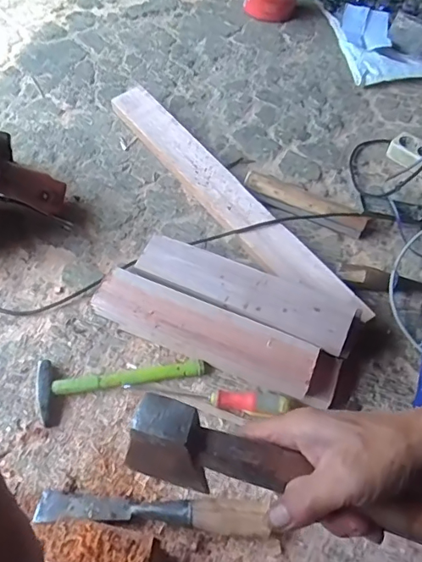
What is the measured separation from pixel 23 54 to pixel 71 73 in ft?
0.452

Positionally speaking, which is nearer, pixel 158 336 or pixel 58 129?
pixel 158 336

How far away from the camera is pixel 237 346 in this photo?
68.5 centimetres

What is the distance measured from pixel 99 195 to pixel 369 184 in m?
0.537

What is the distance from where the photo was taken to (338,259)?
2.849 ft

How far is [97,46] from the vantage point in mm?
1175

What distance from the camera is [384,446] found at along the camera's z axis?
0.331 m

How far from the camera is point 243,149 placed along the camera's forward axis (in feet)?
3.331

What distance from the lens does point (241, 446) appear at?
36.2 centimetres

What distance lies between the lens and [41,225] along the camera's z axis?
0.840 meters

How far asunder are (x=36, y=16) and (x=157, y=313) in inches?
39.06

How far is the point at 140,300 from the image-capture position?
716 mm

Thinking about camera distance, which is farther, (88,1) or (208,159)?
(88,1)

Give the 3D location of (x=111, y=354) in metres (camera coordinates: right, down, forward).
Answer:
(-0.151, 0.110, 0.739)

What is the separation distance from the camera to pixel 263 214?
0.853 meters

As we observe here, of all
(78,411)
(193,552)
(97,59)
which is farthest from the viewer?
(97,59)

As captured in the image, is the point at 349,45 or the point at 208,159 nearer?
the point at 208,159

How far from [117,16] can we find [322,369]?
1.084 m

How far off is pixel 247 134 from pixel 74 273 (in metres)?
0.485

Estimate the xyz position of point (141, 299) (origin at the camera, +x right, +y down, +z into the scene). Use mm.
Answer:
(-103, 26, 717)

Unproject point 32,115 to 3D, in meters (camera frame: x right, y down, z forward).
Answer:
(-0.385, -0.358, 1.019)

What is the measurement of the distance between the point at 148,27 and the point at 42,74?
334 millimetres

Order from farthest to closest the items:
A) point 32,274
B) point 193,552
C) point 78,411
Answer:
point 32,274 → point 78,411 → point 193,552
